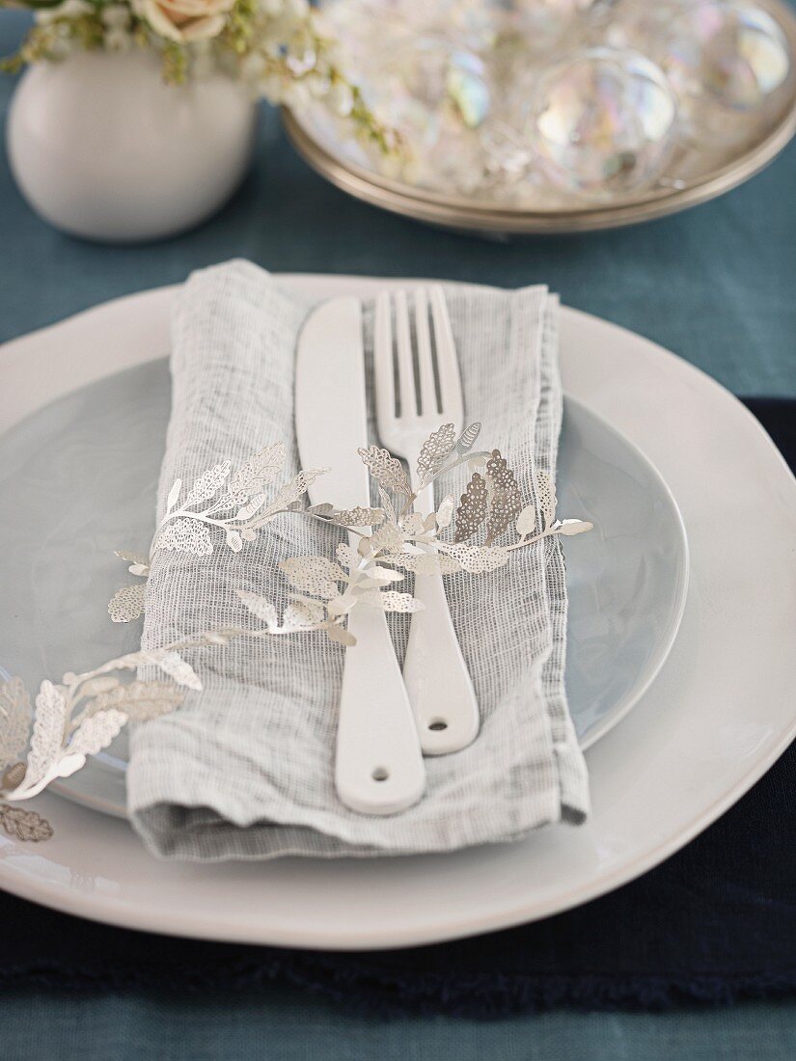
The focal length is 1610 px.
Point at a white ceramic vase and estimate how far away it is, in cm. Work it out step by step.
Pixel: (125, 146)
Edges: (7, 137), (251, 154)
Size in the image = √((251 - 7)² + (154 - 137)²) = 245 px
True size ≈ 10.5 cm
Depth = focal length · true size / size in the image = 1610 · 10.5 / 245 = 69.0 cm
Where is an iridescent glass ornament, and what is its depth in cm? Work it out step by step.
Pixel: (602, 122)
Edges: (554, 186), (649, 61)
Size in the image = √((649 - 554)² + (186 - 61)²) = 157 px
True size ≈ 6.4 cm
Depth = focal length · true size / size in the image = 1610 · 6.4 / 157 = 65.6 cm
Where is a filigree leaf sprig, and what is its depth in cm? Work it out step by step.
Pixel: (368, 530)
Edges: (121, 555), (588, 526)
Size in the image = √((588 - 121)² + (555 - 526)²) = 468 px
True size ≈ 13.7 cm
Depth = focal length · true size / size in the image = 1610 · 13.7 / 468 = 47.1 cm
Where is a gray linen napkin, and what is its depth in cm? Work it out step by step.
Pixel: (293, 681)
Edges: (336, 856), (365, 308)
Size in the image = √((365 - 336)² + (856 - 308)²) = 549 px
True size ≈ 15.2 cm
Depth = focal length · true size / size in the image = 1610 · 15.2 / 549 = 44.6 cm
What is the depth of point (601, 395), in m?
0.562
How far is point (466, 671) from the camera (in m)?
0.449
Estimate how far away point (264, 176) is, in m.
0.782
